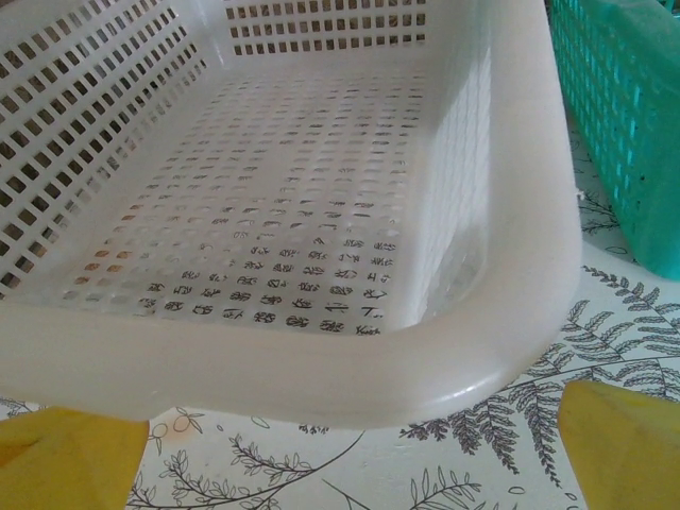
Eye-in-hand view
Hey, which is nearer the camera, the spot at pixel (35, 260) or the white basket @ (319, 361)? the white basket @ (319, 361)
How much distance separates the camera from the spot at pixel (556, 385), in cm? 15.5 centimetres
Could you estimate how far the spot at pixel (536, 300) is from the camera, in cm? 6.2 centimetres
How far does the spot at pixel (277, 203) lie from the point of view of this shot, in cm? 24.0 centimetres
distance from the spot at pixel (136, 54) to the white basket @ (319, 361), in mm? 313 millimetres
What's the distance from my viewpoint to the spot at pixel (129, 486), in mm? 89 millimetres
